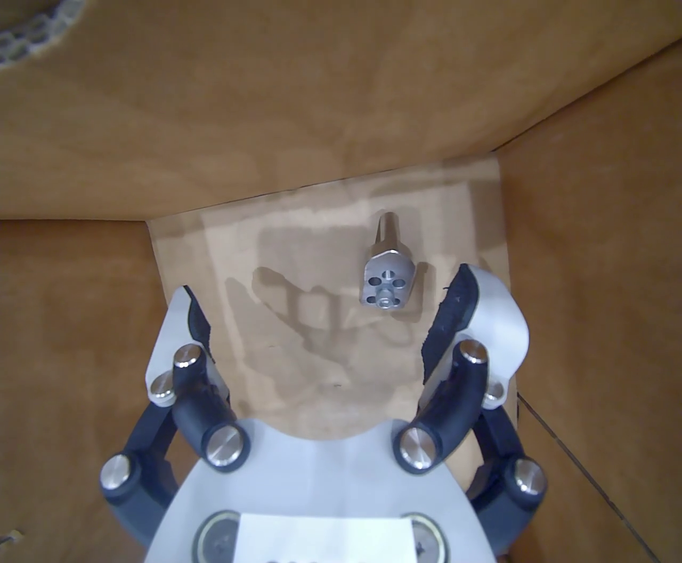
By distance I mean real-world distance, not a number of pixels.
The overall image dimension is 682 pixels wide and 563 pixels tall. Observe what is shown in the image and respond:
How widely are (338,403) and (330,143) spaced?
6.06 inches

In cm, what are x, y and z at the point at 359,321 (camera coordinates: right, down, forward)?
(1.7, 3.1, 15.3)

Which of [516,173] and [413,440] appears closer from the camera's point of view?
[413,440]

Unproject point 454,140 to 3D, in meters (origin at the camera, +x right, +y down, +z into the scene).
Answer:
(0.050, -0.053, 0.099)

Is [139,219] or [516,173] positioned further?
[139,219]

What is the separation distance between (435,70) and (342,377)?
0.516ft

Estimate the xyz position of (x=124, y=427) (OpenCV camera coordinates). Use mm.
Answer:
(-114, 87, 130)

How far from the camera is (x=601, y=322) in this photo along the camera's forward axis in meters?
0.079

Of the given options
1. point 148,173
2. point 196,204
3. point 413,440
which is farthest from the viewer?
point 196,204

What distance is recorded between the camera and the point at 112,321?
0.440ft

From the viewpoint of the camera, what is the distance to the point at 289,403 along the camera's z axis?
0.170 metres

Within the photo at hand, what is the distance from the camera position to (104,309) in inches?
5.14

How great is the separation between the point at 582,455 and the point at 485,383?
87mm

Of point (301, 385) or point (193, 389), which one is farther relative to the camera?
point (301, 385)

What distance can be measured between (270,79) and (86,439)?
0.171m

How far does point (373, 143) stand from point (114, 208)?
0.122 m

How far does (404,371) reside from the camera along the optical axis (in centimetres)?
15.5

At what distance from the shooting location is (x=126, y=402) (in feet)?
0.439

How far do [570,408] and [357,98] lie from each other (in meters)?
0.148

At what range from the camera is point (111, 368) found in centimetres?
13.0

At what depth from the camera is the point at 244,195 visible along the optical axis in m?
0.139

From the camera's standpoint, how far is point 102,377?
12.4 centimetres

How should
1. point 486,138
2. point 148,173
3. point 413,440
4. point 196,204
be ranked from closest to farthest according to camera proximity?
point 413,440 → point 148,173 → point 486,138 → point 196,204
